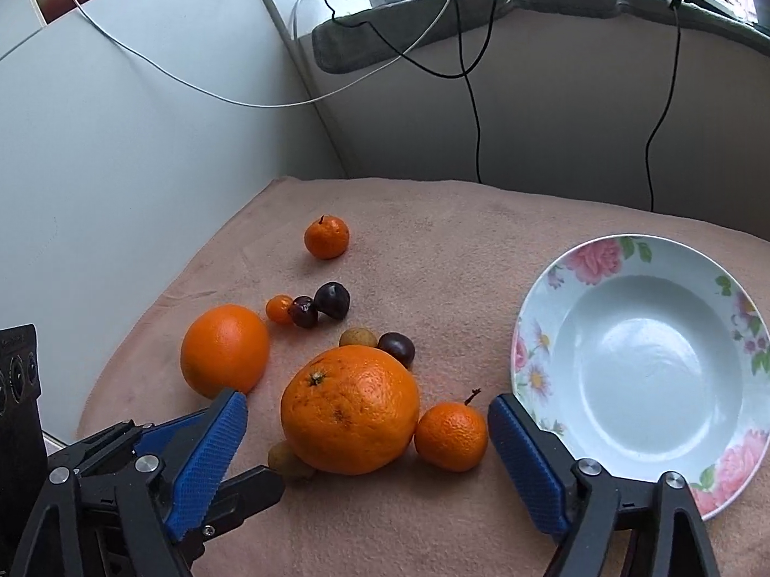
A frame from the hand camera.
Any idea how wide the tiny orange fruit seen at 326,237 is? [meters]
0.041 m.

Depth comparison between the flowered plate and the tiny orange fruit seen at 326,237: which is farther?
The tiny orange fruit.

